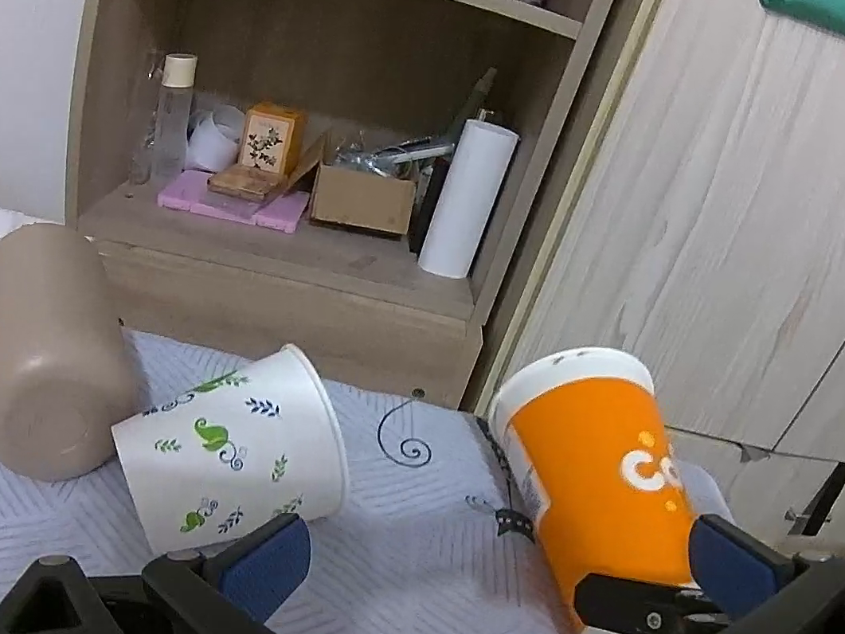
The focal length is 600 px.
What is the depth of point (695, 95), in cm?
44.3
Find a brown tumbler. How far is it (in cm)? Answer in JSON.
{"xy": [54, 372], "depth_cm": 17.1}
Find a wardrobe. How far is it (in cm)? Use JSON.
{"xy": [784, 217], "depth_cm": 51.7}
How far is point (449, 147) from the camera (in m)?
0.711
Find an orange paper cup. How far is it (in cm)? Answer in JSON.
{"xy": [576, 422], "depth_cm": 25.8}
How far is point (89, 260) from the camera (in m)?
0.223
